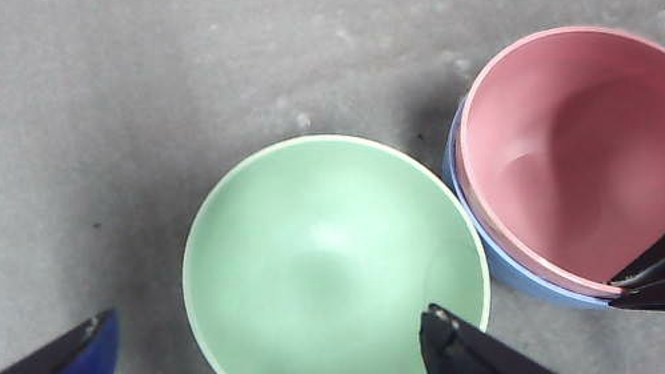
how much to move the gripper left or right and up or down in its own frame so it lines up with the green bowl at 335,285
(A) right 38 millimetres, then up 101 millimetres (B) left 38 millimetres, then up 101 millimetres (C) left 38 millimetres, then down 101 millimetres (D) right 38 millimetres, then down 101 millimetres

D

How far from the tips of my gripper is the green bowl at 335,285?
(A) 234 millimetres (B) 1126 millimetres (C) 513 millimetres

A

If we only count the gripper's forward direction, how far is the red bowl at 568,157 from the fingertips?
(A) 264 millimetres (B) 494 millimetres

A

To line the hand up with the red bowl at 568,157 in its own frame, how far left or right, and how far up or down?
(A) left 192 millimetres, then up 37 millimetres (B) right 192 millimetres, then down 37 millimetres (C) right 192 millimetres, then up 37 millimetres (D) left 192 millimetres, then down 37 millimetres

B

